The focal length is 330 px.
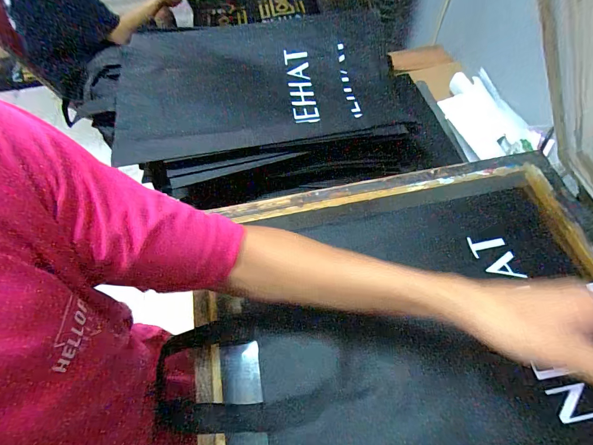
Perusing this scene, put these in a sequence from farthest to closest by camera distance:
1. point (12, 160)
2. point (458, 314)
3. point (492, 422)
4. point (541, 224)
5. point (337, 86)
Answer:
point (337, 86) > point (541, 224) > point (492, 422) > point (458, 314) > point (12, 160)

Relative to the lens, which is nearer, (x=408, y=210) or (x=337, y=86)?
(x=408, y=210)

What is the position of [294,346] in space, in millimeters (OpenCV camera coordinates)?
(-2, 163, 428)

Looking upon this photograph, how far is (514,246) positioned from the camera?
0.470 m

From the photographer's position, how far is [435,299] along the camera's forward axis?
10.88 inches

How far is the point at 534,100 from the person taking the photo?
1052mm

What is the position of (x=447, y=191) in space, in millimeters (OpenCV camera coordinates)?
(244, -51, 534)

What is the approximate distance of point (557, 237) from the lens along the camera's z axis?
1.540 feet

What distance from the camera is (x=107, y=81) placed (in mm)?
621

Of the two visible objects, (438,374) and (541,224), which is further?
(541,224)

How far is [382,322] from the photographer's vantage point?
0.424 metres

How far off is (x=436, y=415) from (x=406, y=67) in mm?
847

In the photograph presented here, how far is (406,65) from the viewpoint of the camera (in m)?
0.903

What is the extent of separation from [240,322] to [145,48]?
1.969ft

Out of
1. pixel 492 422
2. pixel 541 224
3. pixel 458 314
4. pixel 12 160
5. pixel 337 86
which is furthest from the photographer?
pixel 337 86

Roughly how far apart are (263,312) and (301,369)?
87mm

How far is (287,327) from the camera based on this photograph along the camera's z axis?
436 millimetres

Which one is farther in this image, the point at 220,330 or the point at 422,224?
the point at 422,224

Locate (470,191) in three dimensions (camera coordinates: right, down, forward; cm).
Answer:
(27.8, -4.9, 52.7)

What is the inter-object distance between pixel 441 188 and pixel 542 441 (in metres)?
0.346

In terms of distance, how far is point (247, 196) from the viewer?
621 mm

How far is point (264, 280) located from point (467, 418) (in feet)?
0.943

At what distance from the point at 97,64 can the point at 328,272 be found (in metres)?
0.639
